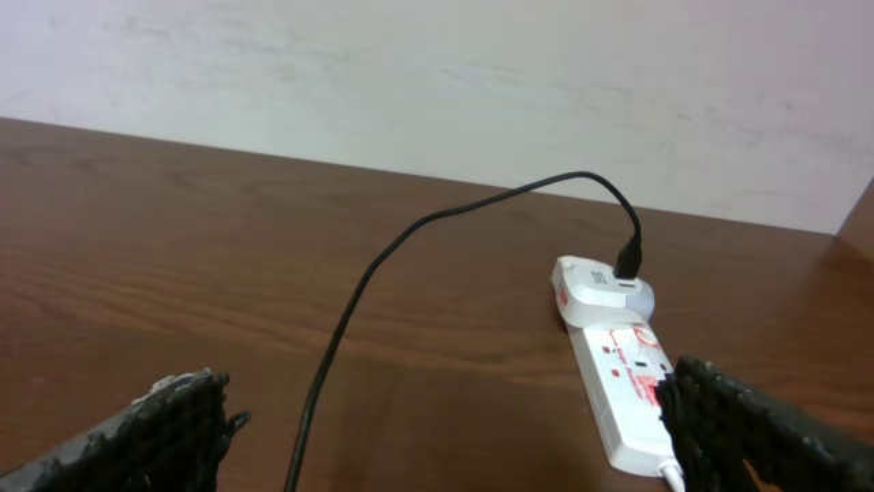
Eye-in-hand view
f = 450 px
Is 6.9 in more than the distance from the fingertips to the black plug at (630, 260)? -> no
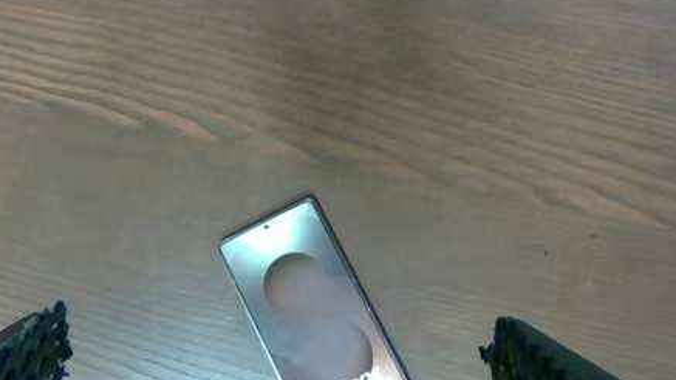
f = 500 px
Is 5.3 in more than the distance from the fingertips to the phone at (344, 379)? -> no
